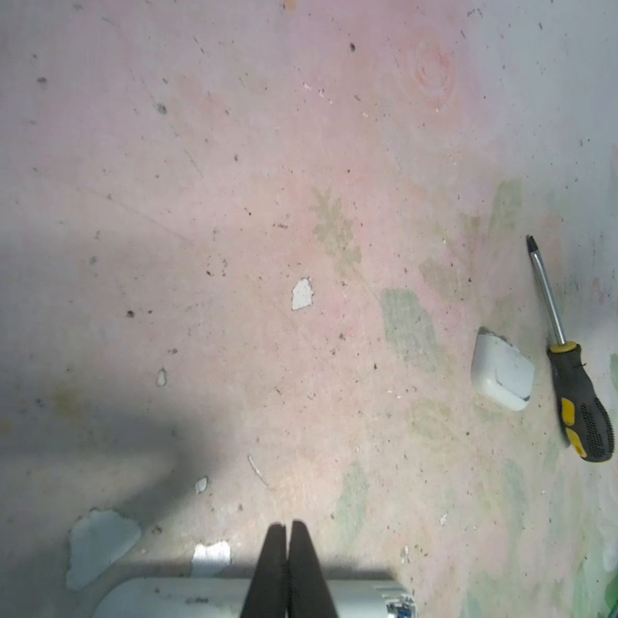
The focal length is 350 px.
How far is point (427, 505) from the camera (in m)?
0.177
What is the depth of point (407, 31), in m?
0.172
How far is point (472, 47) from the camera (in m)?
0.201
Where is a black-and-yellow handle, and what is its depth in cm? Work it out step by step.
Position in the image: (587, 426)
Endpoints: (558, 344), (600, 461)
Apparent size = √((600 - 558)² + (461 - 344)²) = 124 px
Actual size ≈ 8.3 cm
Distance = focal length · actual size / apparent size = 350 · 8.3 / 124 = 23.4 cm
